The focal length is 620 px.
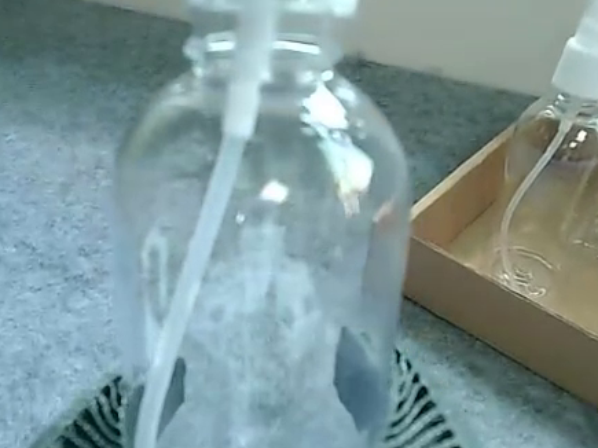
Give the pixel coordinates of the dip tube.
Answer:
(187, 281)

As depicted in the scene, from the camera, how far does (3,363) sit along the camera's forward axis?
278mm

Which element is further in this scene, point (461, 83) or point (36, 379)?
point (461, 83)

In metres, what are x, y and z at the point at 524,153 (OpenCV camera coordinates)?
(0.097, -0.030, 0.272)

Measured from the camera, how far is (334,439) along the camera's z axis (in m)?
0.10

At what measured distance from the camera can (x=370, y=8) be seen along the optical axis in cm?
48.3

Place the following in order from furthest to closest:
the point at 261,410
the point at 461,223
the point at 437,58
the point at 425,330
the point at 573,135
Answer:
the point at 437,58 > the point at 461,223 > the point at 425,330 > the point at 573,135 > the point at 261,410

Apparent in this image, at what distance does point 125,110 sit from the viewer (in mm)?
458

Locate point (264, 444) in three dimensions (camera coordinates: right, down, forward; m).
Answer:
(-0.006, 0.038, 0.106)

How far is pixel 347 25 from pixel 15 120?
263 mm

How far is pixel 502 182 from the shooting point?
36.0 centimetres

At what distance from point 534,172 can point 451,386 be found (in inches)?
3.87

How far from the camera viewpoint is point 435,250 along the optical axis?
0.27 m

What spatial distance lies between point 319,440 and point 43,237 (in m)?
0.28

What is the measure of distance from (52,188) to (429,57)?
0.955 ft

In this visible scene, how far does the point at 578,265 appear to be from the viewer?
1.042 ft

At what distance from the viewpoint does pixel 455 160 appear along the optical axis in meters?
0.40

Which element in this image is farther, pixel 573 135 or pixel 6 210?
pixel 6 210
